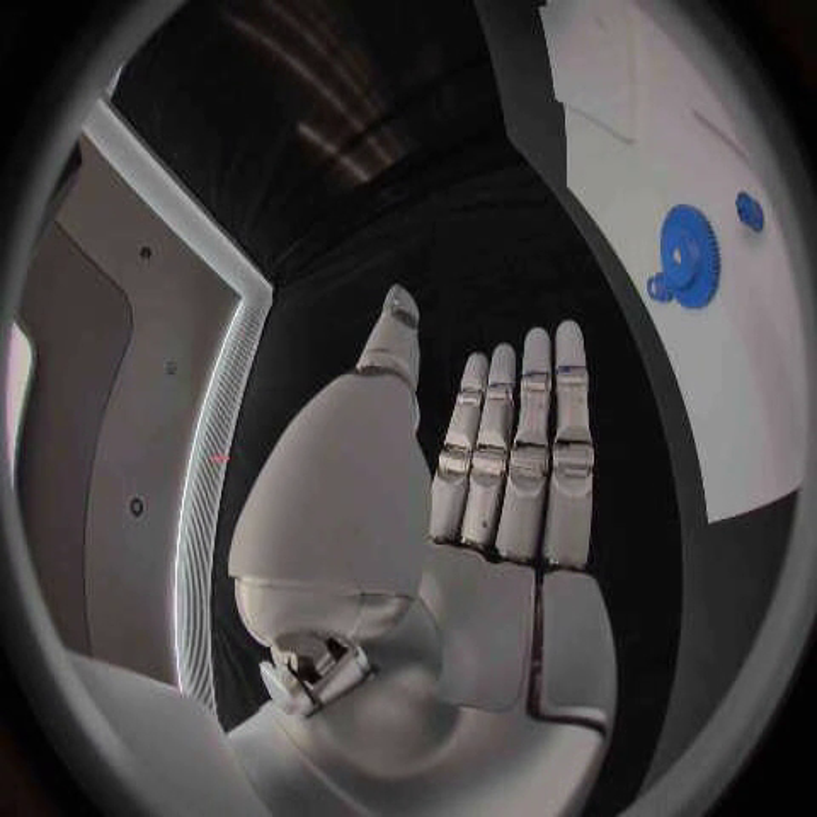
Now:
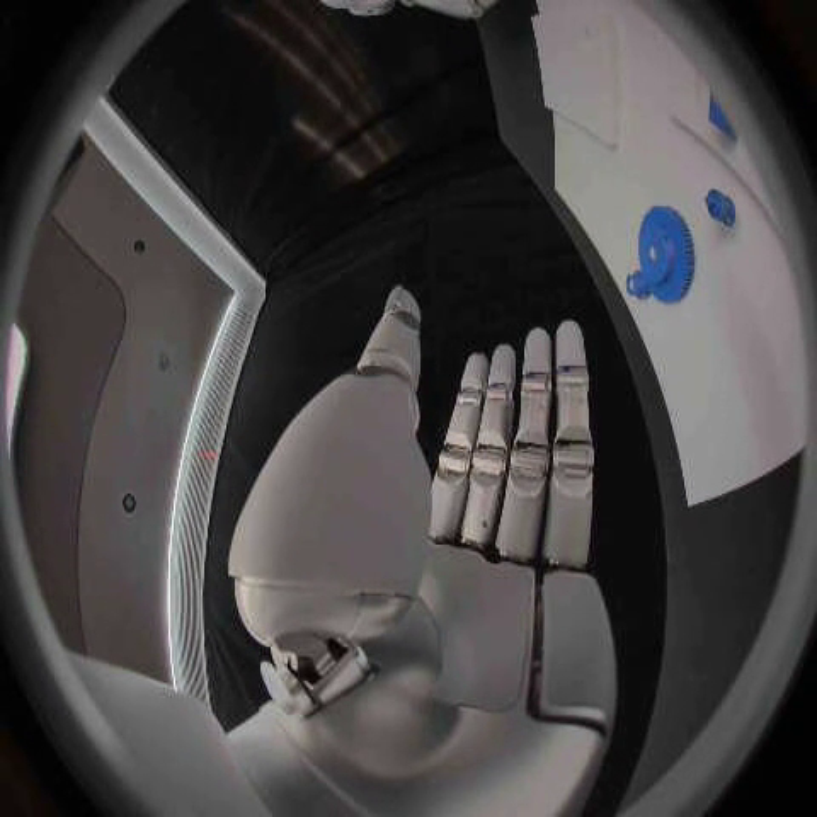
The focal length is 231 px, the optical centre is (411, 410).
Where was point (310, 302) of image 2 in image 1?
[317, 306]
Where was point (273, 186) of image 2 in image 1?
[279, 190]
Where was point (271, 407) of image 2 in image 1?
[278, 412]
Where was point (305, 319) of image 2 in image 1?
[312, 323]
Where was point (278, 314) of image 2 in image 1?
[285, 318]
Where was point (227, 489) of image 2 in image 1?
[234, 493]
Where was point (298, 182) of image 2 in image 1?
[304, 186]
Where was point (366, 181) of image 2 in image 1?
[372, 184]
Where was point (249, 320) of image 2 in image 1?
[256, 325]
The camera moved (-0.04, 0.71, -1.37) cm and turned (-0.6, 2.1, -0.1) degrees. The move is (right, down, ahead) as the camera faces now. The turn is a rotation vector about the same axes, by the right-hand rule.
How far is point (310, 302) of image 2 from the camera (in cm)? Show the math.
Same point in image 1: (317, 306)
Lens distortion: too large to triangulate
Depth: about 119.7 cm
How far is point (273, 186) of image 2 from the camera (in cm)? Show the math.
Same point in image 1: (279, 190)
Lens distortion: too large to triangulate
Depth: about 100.2 cm
